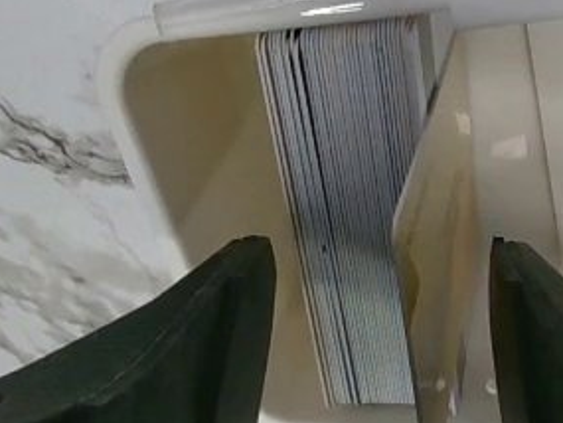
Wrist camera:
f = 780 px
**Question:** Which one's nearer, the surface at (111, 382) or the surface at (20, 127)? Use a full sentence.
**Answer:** Between the surface at (111, 382) and the surface at (20, 127), the one closer to the camera is the surface at (111, 382).

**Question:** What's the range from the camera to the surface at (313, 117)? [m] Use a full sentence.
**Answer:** The camera sees the surface at (313, 117) at a depth of 0.135 m.

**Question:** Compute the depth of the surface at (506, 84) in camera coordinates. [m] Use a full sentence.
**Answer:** The surface at (506, 84) appears at a camera distance of 0.174 m.

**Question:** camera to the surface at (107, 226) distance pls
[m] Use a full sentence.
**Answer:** From the lens, the surface at (107, 226) is about 0.256 m away.

